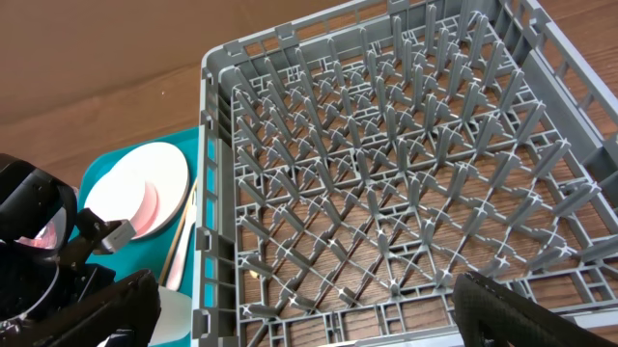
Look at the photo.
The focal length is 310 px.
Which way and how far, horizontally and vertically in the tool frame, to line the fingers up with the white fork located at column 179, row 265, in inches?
Left by 7.7 in and down by 10.0 in
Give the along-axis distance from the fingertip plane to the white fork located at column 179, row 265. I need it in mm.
~298 mm
